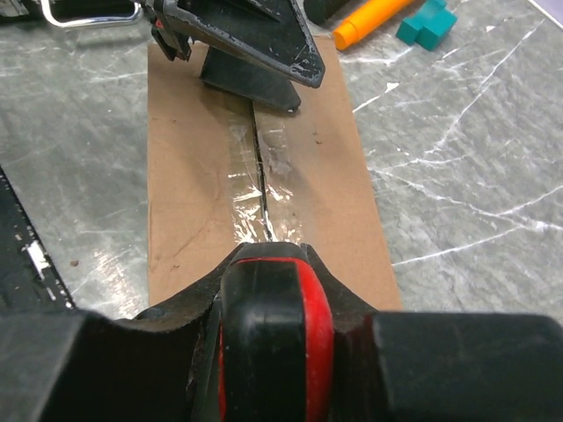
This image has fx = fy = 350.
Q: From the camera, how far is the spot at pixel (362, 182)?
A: 0.260 m
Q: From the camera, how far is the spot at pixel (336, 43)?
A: 0.433 m
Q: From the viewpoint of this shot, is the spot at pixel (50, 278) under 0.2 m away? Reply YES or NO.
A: NO
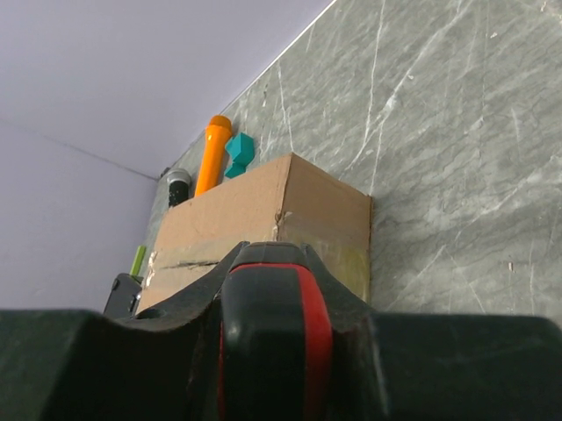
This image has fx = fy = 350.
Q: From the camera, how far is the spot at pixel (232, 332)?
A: 0.066 m
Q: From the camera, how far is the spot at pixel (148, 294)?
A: 0.396 m
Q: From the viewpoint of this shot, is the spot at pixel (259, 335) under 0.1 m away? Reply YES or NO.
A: YES
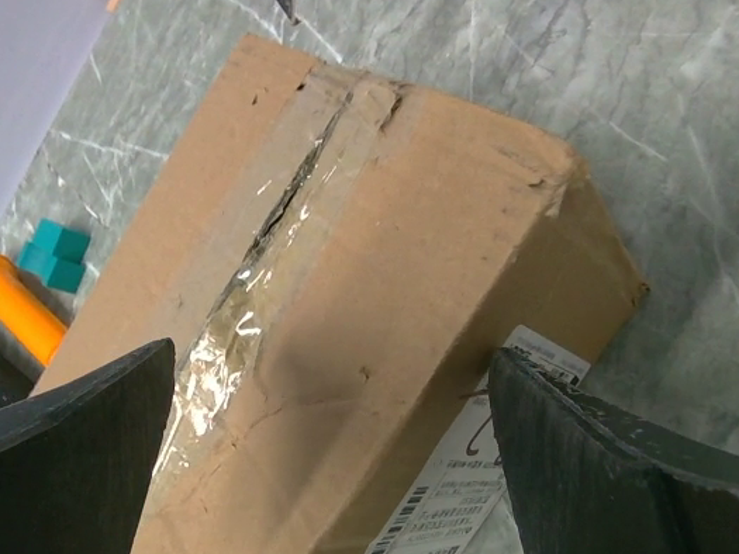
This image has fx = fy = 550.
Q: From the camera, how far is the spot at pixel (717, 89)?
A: 0.221 m
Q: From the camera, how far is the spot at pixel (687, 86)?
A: 0.227 m
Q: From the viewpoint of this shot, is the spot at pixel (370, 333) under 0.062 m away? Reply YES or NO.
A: NO
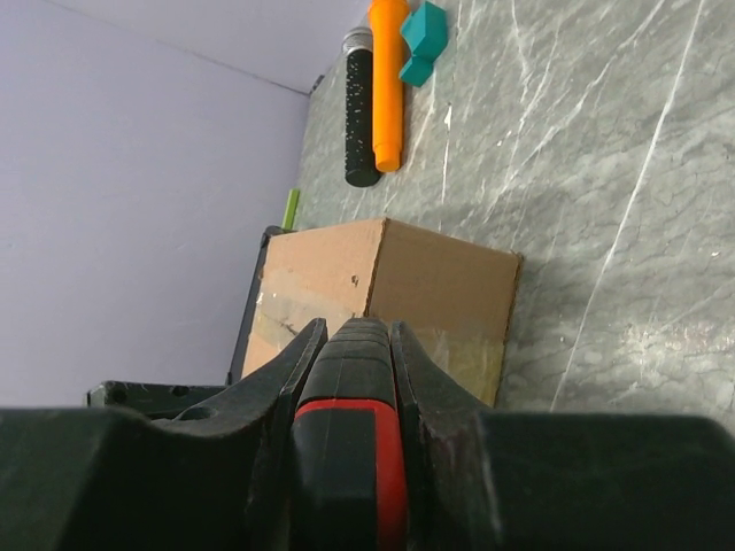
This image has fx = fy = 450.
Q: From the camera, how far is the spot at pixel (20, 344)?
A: 0.674 m
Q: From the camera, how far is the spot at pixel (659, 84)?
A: 0.229 m
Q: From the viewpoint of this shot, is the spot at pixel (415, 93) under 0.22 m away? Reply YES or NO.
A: NO
